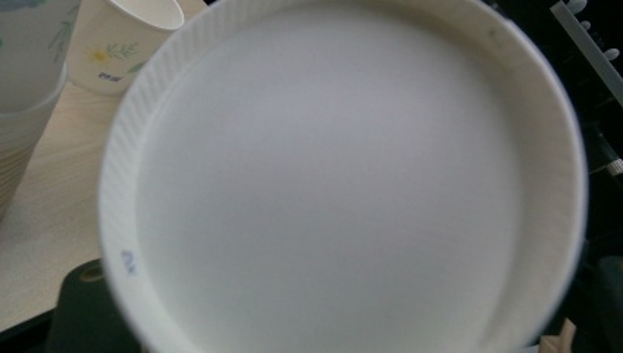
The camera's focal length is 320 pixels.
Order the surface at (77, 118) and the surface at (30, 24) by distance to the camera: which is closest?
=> Of the two, the surface at (77, 118) and the surface at (30, 24), the one nearest the camera is the surface at (30, 24).
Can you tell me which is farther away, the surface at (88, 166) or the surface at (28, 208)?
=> Measured from the camera, the farther of the surface at (88, 166) and the surface at (28, 208) is the surface at (88, 166).
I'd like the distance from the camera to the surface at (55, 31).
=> From the lens, the surface at (55, 31) is about 92 millimeters away.
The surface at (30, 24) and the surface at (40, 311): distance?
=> The distance from the surface at (30, 24) to the surface at (40, 311) is 139 millimeters.
